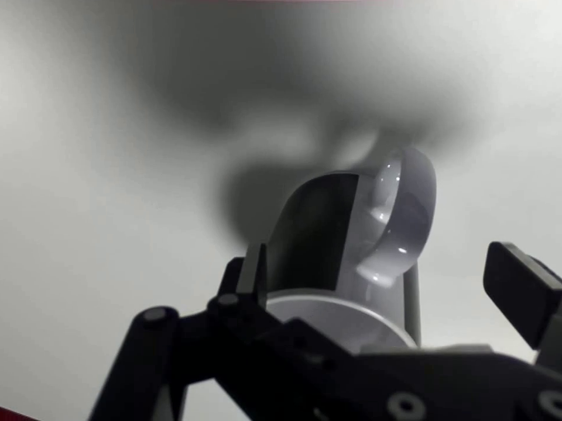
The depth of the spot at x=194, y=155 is 25.7 centimetres.
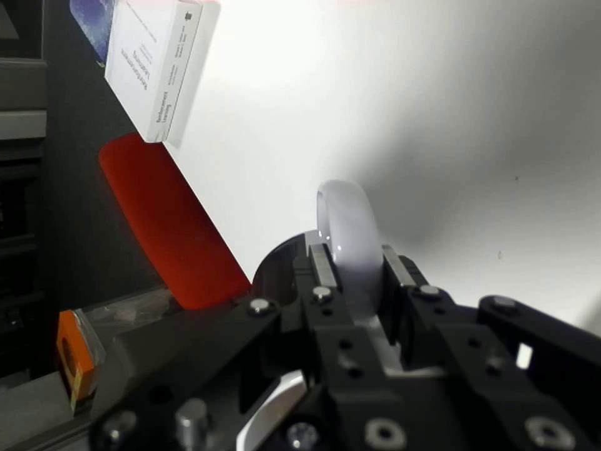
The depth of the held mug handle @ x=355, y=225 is 16.0 centimetres.
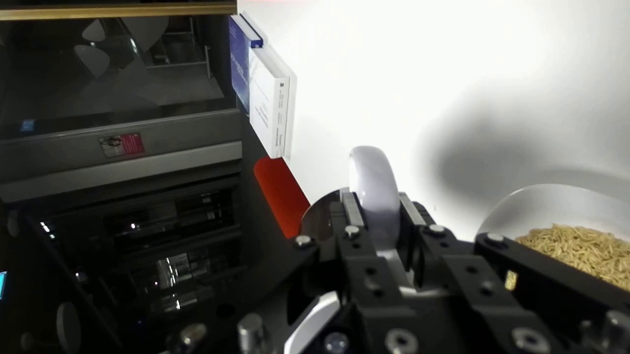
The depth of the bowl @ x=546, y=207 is 28.1 centimetres.
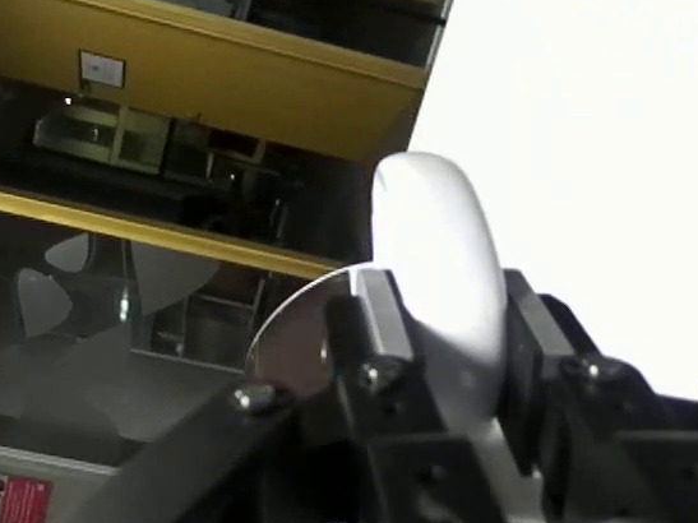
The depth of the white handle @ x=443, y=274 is 15.8 centimetres.
